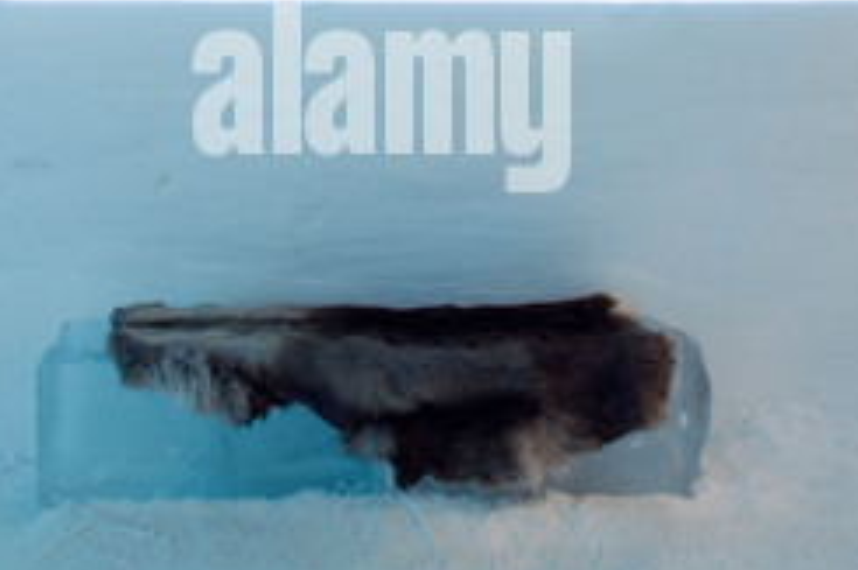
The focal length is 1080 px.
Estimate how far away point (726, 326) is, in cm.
282.4
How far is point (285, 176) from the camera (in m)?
2.772
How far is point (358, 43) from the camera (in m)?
2.750
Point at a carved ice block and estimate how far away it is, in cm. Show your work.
Location: (292, 442)
Opposite edges: (40, 435), (698, 449)
Span in the image = sqrt((698 - 40)^2 + (449 - 435)^2) = 658 px
Actual span ≈ 148.0 cm
Distance = focal length * actual span / span in the image = 1080 * 148.0 / 658 = 242.9 cm
